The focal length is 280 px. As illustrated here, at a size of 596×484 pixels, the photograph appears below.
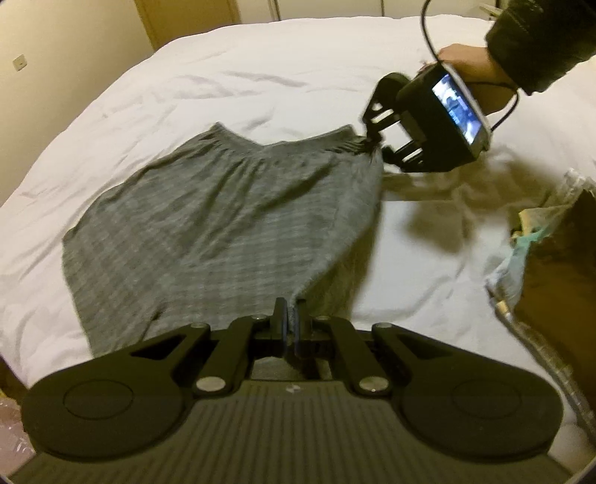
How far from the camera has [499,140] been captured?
309 mm

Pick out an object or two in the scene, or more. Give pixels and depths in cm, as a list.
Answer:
- white bedsheet [260,75]: 56.1 cm
- shorts [231,223]: 31.8 cm

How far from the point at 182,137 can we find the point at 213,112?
0.283 feet

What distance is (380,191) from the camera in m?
0.328

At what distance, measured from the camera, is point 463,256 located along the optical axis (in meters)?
0.262

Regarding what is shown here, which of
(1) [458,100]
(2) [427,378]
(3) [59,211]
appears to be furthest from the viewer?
(3) [59,211]

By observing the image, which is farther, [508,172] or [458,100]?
[508,172]

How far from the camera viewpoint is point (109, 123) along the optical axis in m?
0.592

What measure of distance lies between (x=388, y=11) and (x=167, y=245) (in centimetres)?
211.0

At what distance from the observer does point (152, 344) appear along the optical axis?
76mm

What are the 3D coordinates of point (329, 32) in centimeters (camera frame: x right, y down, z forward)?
(10.9, -64.7, 69.0)

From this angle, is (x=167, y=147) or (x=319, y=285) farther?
(x=167, y=147)

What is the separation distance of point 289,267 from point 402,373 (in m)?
0.205

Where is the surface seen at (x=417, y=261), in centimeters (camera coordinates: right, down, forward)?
(12.4, 2.3, 26.1)

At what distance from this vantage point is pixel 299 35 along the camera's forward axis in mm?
694

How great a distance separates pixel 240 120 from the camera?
1.562 feet

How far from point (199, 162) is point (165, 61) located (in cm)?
72.0

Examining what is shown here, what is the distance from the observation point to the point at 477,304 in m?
0.226
